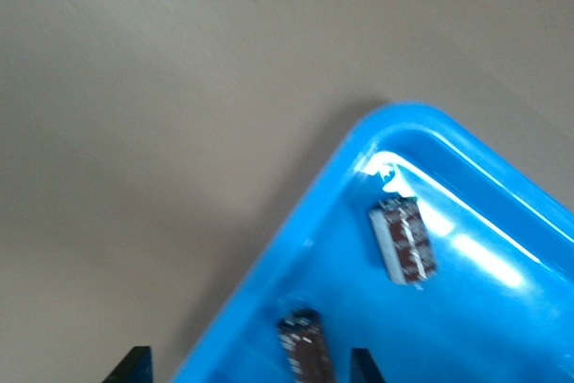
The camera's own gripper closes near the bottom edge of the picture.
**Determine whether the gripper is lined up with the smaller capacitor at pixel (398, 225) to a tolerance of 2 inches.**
No.

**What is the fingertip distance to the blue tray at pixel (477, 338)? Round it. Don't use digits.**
Seven inches.

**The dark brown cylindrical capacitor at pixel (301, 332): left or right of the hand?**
Right.

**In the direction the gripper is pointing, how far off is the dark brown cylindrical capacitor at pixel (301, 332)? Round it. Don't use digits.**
Two inches.

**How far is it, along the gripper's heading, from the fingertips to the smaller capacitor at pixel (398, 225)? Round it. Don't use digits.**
Two inches.

